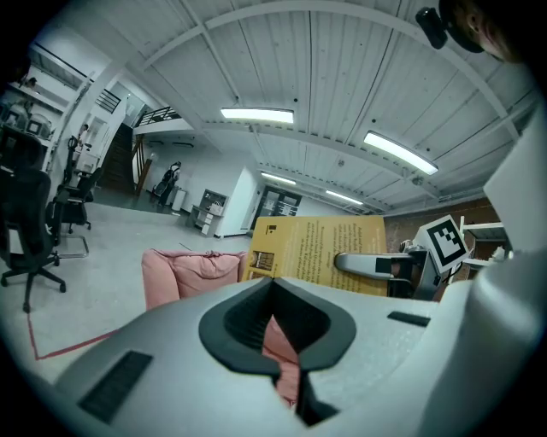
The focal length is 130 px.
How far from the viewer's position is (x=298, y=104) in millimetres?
1593

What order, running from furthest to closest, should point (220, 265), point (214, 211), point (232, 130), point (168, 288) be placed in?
1. point (214, 211)
2. point (232, 130)
3. point (220, 265)
4. point (168, 288)

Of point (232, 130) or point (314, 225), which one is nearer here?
point (314, 225)

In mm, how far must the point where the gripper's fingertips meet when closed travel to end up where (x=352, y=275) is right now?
126

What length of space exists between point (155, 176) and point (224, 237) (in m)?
3.708

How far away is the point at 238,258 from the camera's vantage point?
727 millimetres

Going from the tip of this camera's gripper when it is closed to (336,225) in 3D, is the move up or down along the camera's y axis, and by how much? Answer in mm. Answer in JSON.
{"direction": "up", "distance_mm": 38}

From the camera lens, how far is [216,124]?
2613 mm

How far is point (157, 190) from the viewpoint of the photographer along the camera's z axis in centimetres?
324.0

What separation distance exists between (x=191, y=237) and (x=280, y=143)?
10.311 ft

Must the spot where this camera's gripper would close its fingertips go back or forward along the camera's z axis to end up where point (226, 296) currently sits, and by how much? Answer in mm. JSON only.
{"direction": "back", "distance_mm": 38}

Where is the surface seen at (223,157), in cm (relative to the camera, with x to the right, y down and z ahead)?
(-152.7, -189.4, 381.5)

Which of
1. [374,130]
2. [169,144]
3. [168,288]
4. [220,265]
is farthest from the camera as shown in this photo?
[169,144]

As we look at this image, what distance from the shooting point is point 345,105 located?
4.227ft

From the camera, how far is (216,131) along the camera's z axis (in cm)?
293.9

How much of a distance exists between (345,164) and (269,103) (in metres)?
2.084

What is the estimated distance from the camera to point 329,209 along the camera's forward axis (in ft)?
16.238

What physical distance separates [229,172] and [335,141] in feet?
9.885

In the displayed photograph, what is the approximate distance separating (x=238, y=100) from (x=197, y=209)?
9.955ft

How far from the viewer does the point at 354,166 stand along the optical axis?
2.579 metres

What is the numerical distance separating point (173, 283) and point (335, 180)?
4252 mm

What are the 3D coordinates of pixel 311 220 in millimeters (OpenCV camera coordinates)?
(70, 8, 217)

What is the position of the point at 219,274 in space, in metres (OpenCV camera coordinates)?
(-0.245, 0.276, 0.558)

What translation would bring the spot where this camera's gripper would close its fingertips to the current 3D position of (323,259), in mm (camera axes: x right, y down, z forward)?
(72, 13, 74)

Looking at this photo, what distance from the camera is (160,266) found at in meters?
0.329

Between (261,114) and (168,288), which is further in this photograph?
(261,114)

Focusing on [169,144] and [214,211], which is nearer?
[214,211]
